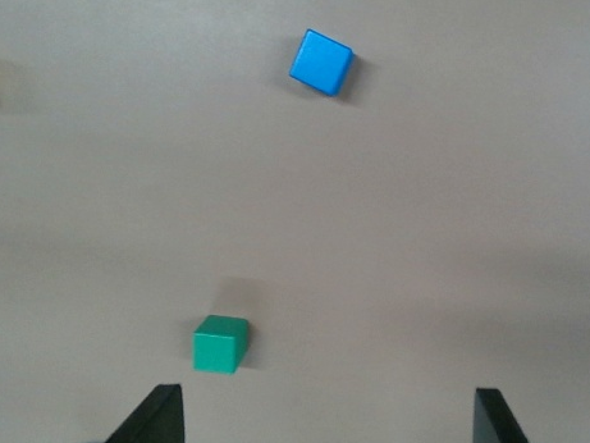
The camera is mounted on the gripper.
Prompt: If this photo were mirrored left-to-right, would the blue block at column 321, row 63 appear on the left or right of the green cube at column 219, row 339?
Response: left

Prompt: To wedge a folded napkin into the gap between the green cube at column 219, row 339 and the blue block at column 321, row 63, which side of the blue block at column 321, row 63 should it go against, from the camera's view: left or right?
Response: left

